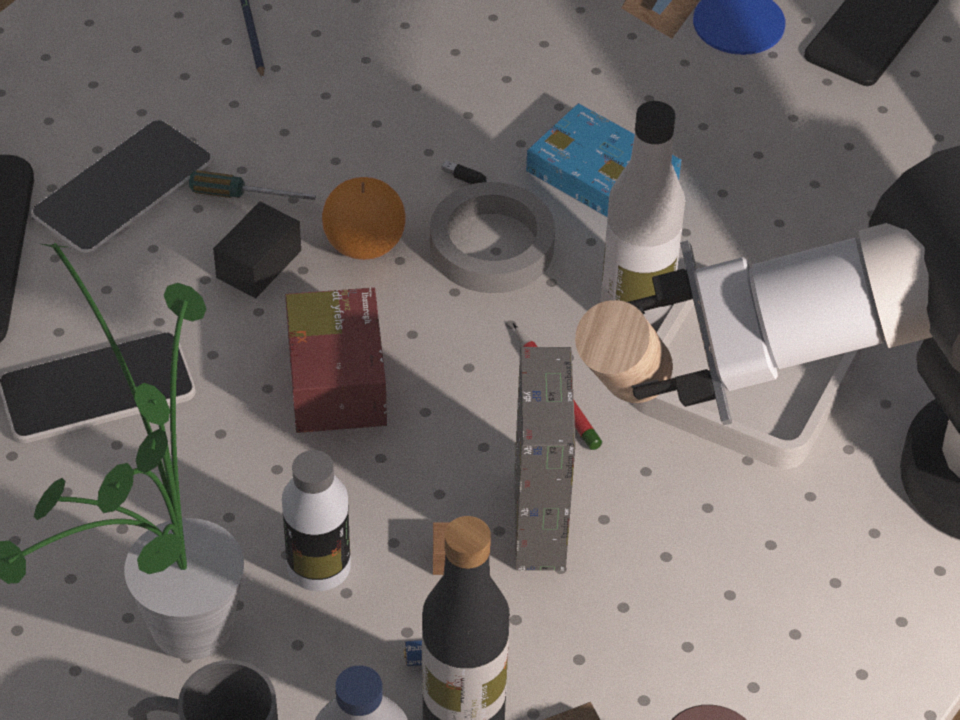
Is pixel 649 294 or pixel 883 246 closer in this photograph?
pixel 883 246

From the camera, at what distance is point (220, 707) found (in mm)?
1713

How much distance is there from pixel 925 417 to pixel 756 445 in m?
0.14

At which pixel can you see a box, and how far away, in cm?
[544, 457], 172.5 cm

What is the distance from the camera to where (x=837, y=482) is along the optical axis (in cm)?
189.4

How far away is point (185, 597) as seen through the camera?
1.72m

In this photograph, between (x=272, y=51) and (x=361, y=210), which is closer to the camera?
(x=361, y=210)

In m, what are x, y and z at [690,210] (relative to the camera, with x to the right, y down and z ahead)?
(0.182, -0.129, 2.077)

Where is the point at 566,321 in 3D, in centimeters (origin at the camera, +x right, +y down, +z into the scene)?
(7.2, -3.2, 199.5)

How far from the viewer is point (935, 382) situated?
1.81 metres

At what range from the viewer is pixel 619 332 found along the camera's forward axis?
154.1cm

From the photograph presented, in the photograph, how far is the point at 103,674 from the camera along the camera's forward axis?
1.77 m

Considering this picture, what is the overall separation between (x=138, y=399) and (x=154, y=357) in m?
0.40

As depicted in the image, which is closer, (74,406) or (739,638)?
(739,638)

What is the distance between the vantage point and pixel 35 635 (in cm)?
179.1

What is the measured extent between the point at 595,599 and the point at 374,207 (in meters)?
0.39

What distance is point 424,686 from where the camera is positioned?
1700 millimetres

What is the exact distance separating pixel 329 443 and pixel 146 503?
15.2 cm
